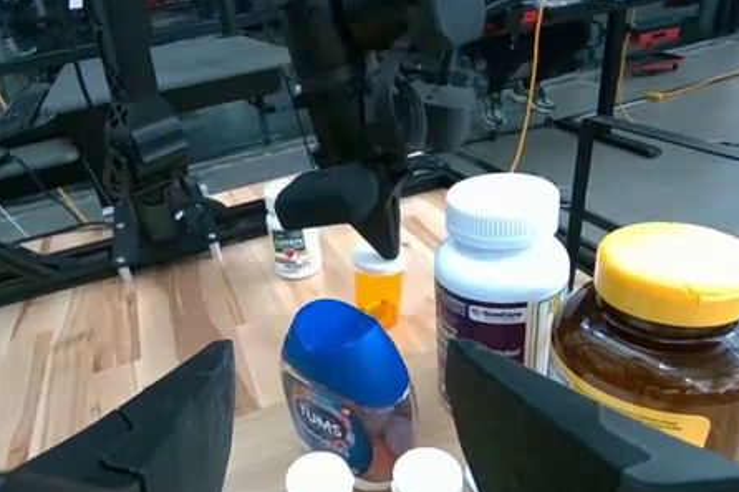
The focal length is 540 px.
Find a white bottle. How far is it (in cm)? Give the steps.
Location: (499, 257)
Edge pixels: (436, 288), (564, 288)
Apparent span = 564 - 436 = 128 px
Physical span: about 5.7 cm
Distance from the camera = focal length * physical span / apparent span = 540 * 5.7 / 128 = 24.0 cm
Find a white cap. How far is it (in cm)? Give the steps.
Location: (504, 204)
Edge pixels: (446, 211), (559, 211)
Apparent span = 559 - 446 = 113 px
Physical span: about 4.9 cm
Distance from the camera = focal length * physical span / apparent span = 540 * 4.9 / 113 = 23.4 cm
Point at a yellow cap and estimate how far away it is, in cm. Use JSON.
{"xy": [676, 270], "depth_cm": 16.8}
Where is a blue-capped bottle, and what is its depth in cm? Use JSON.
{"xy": [345, 376], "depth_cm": 23.1}
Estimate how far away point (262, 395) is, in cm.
40.5
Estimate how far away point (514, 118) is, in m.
3.227
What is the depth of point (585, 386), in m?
0.186
